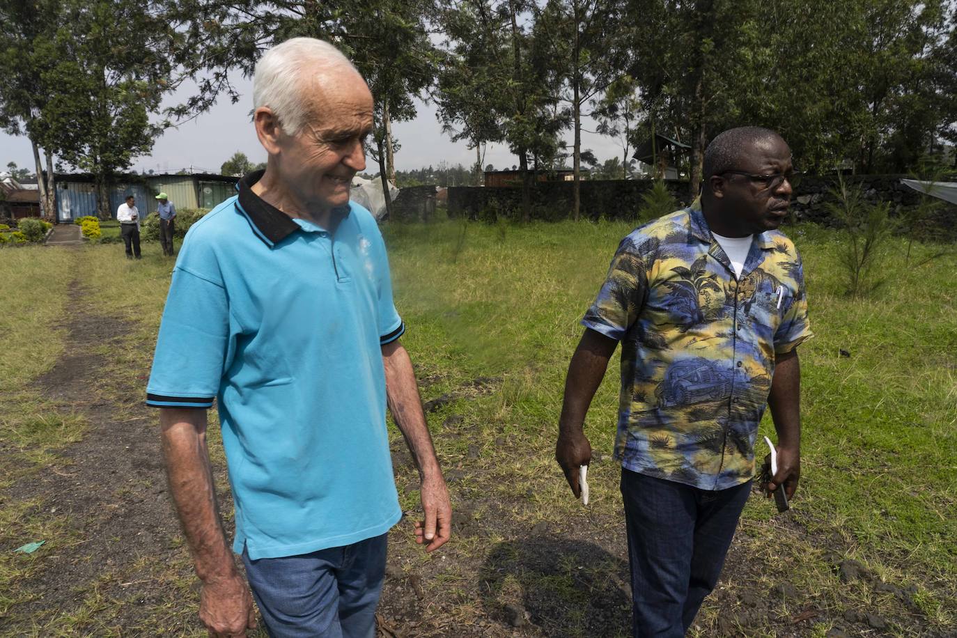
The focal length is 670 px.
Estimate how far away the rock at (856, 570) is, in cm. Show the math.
Opposite edges: (838, 571), (870, 571)
Physical size ≈ 13.4 cm
Apparent size = 870 - 838 = 32 px
Distance = focal length * physical size / apparent size = 670 * 13.4 / 32 = 280.6 cm
